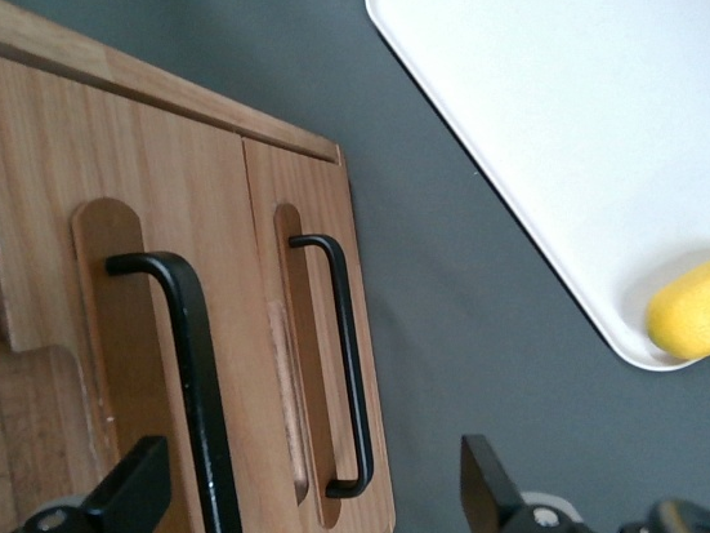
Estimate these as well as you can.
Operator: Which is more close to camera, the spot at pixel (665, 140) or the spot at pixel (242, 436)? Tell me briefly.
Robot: It's the spot at pixel (242, 436).
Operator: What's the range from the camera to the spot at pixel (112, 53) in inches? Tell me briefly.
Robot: 7.6 inches.
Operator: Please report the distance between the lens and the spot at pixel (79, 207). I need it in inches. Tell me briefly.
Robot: About 6.6 inches.
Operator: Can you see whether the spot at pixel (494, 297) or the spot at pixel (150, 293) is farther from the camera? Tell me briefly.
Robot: It would be the spot at pixel (494, 297).
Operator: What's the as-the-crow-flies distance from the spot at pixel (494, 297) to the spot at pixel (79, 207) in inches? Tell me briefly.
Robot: That's roughly 12.4 inches.
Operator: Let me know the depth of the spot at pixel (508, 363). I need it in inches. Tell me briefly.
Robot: Roughly 15.8 inches.
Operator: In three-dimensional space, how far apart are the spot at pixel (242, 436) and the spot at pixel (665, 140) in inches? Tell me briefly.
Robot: Around 13.3 inches.
